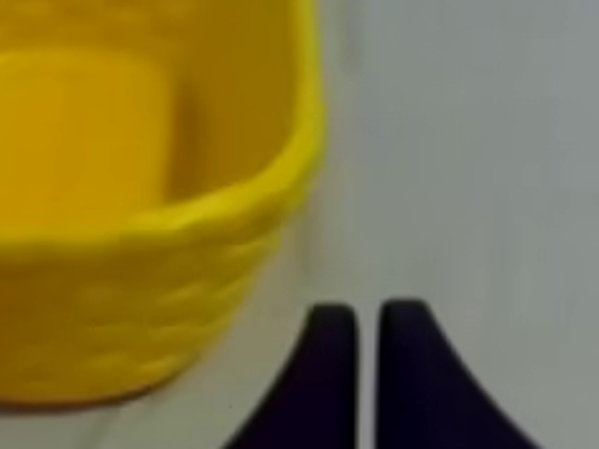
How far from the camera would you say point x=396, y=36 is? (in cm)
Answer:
~56.1 centimeters.
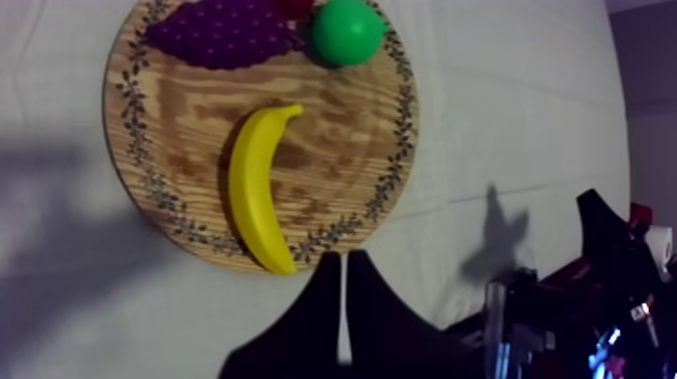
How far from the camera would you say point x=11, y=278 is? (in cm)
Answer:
~24.1 centimeters.
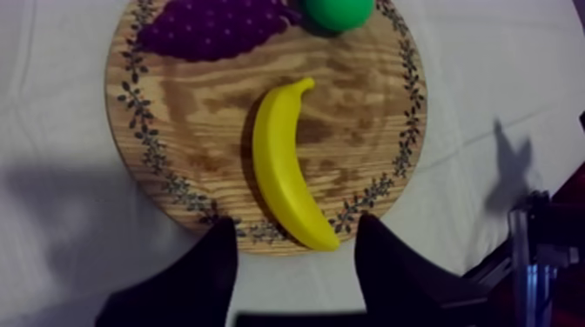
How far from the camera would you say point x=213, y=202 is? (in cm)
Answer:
~27.8 centimeters.
